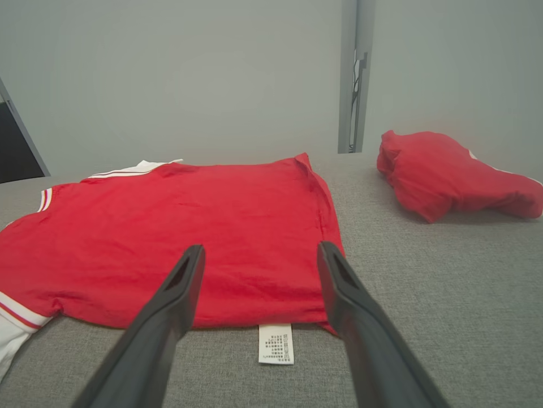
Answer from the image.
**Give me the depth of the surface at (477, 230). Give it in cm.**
28.8 cm

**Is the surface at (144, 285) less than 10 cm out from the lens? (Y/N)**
N

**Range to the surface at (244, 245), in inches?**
10.9 in

